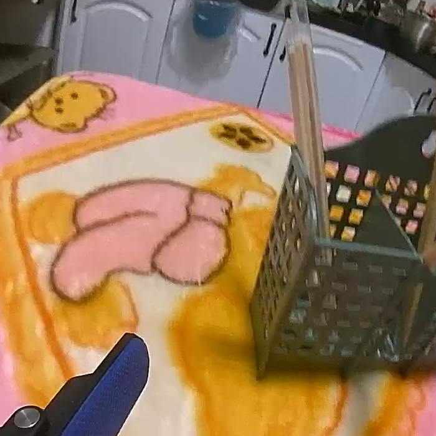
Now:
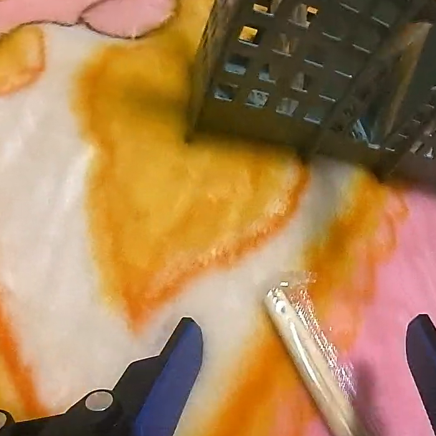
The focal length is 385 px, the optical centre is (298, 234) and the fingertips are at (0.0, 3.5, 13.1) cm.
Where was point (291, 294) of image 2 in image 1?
out of view
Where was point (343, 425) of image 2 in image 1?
out of view
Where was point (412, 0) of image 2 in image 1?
[408, 274]
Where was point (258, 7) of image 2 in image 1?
[300, 301]
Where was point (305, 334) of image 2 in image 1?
out of view
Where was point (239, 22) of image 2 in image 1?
[288, 312]
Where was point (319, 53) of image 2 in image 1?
[346, 318]
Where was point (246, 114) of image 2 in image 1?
[298, 358]
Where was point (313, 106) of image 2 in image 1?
[346, 345]
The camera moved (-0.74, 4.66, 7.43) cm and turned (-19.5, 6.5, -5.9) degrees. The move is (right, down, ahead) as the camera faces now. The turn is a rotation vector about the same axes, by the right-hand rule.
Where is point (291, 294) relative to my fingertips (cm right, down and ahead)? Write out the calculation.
Match in image 1: out of view, so can't triangulate
Depth by eye ≈ 14.1 cm
Right of the camera = (x - centre x) × depth / focal length = (291 - 298) × 14.1 / 385 = -0.3 cm
Down from the camera = (y - centre y) × depth / focal length = (294 - 234) × 14.1 / 385 = 2.2 cm
From the fingertips = (right, down, depth) - fingertips = (-0.3, 2.2, 14.1) - (0.0, 3.5, 13.1) = (-0.3, -1.3, 1.0) cm
Between the fingers? maybe
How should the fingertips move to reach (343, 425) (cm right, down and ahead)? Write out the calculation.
Match in image 1: out of view, so can't triangulate
Depth by eye ≈ 11.8 cm
Right of the camera ≈ 1.5 cm
Down from the camera ≈ 6.4 cm
From the fingertips = (right, down, depth) - fingertips = (1.5, 6.4, 11.8) - (0.0, 3.5, 13.1) = (1.5, 2.9, -1.3) cm
Between the fingers? no
